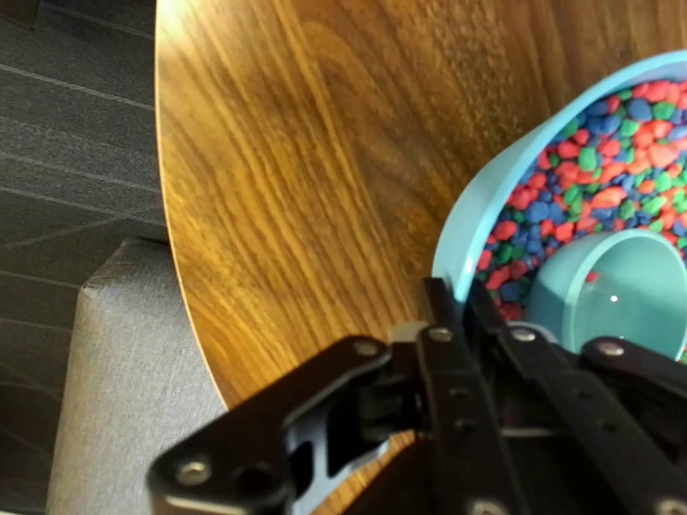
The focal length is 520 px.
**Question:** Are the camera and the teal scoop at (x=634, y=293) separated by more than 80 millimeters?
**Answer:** Yep.

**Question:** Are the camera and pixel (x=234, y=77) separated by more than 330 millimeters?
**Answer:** Nope.

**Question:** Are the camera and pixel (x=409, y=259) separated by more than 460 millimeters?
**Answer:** Nope.

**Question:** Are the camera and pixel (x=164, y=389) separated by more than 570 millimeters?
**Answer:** Yep.

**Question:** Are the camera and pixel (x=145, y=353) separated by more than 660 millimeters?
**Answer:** Yep.

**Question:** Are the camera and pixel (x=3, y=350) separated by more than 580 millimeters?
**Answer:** Yep.

